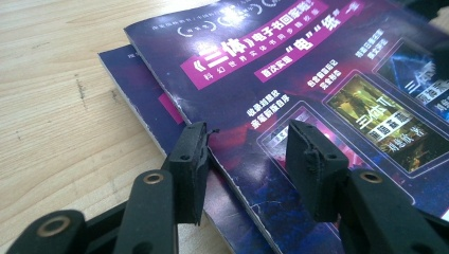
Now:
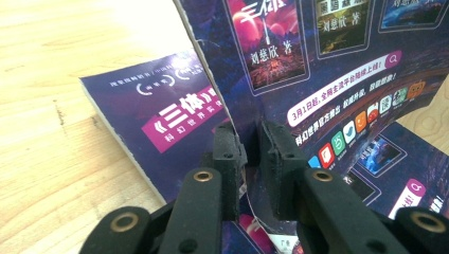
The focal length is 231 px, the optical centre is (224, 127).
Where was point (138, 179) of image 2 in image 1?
[156, 154]
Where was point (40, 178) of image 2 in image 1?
[59, 150]
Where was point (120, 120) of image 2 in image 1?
[136, 88]
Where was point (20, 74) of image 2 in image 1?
[45, 50]
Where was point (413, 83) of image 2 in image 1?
out of view
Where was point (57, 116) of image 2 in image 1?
[78, 90]
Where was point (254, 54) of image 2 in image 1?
out of view
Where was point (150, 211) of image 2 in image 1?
hidden
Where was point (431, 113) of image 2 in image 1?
out of view
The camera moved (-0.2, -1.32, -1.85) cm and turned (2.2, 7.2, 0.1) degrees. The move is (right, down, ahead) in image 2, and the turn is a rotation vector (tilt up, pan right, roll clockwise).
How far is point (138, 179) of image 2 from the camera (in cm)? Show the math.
In image 1: (156, 154)
Lens distortion: small
Corrected for the turn = (156, 154) rotated by (-2.2, -7.2, -0.1) degrees = (123, 165)
Disparity in x = 123 − 138 = -15 px
Pixels from centre = 123 − 224 = -101 px
Depth = (focal length × move right − pixels from centre × move ahead) ÷ disparity = (231 × (-0.2) − (-101) × (-1.85)) ÷ (-15) = (-46.2 − 186.85) ÷ (-15) = -233.05 ÷ (-15) = 15.5 cm
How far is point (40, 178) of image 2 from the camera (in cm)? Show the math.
In image 1: (59, 150)
Lens distortion: small
Corrected for the turn = (59, 150) rotated by (-2.2, -7.2, -0.1) degrees = (10, 162)
Disparity in x = 10 − 40 = -30 px
Pixels from centre = 10 − 224 = -214 px
Depth = (focal length × move right − pixels from centre × move ahead) ÷ disparity = (231 × (-0.2) − (-214) × (-1.85)) ÷ (-30) = (-46.2 − 395.9) ÷ (-30) = -442.1 ÷ (-30) = 14.7 cm
